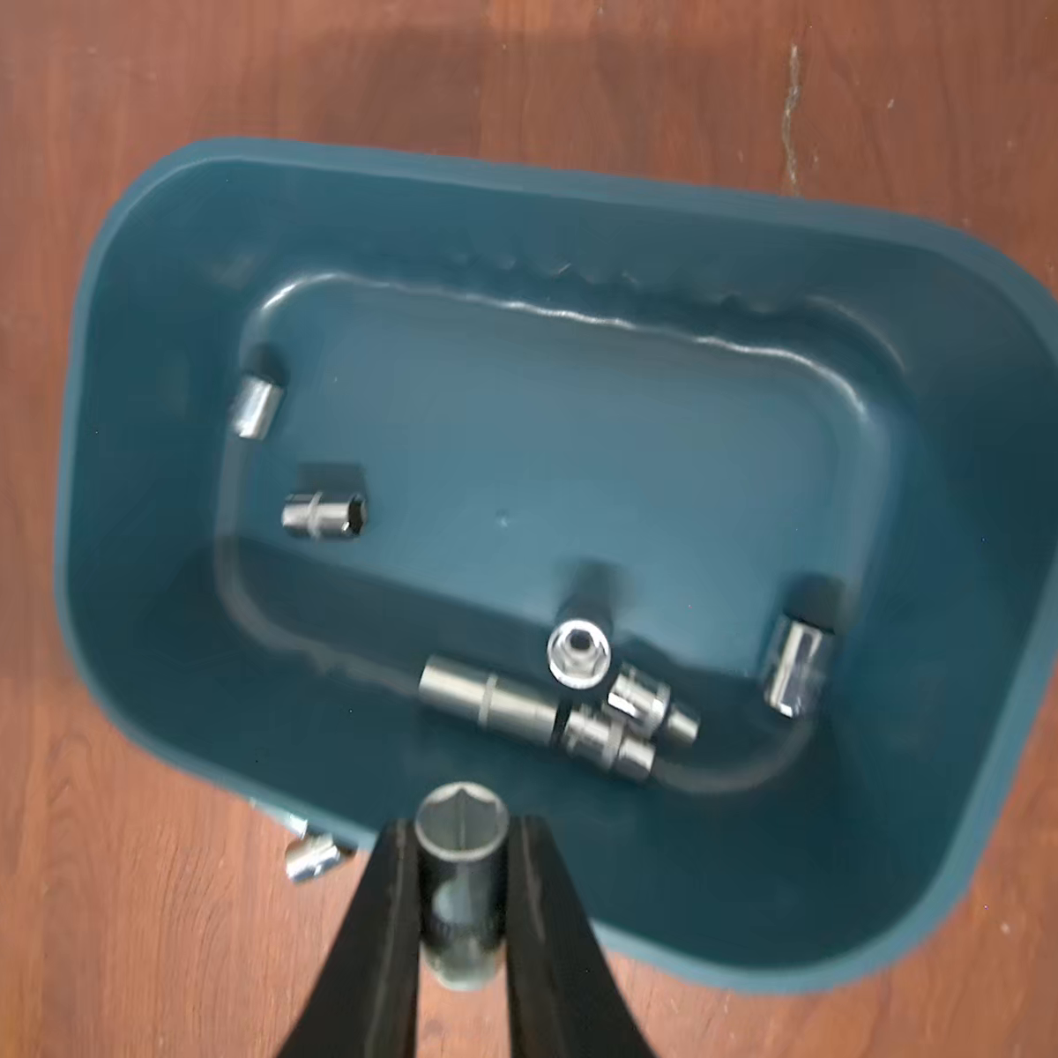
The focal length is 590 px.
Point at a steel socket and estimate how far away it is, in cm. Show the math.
Pixel: (460, 904)
Endpoints: (461, 782), (461, 990)
Size in pixels = 990 - 782 = 208 px
Real size ≈ 3.0 cm
Depth = focal length * real size / size in pixels = 590 * 3.0 / 208 = 8.5 cm
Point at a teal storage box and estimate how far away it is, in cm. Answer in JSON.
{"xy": [1003, 458], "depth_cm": 13.1}
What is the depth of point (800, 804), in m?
0.177
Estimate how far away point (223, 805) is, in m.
0.253
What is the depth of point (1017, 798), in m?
0.179
